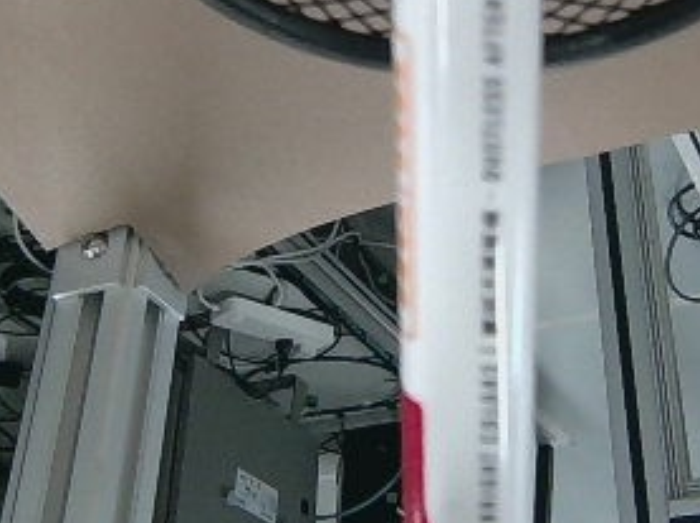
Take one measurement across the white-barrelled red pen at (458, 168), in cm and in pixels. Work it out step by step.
True size ≈ 1.3 cm
Edge pixels: (398, 168), (539, 168)
Apparent size = 539 - 398 = 141 px
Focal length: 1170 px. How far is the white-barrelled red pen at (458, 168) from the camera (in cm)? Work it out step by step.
Depth = focal length · true size / apparent size = 1170 · 1.3 / 141 = 10.8 cm
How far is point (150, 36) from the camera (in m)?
0.317
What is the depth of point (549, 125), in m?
0.347
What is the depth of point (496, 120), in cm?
10.6
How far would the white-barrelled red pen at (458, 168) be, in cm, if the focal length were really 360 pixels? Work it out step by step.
Depth = focal length · true size / apparent size = 360 · 1.3 / 141 = 3.3 cm
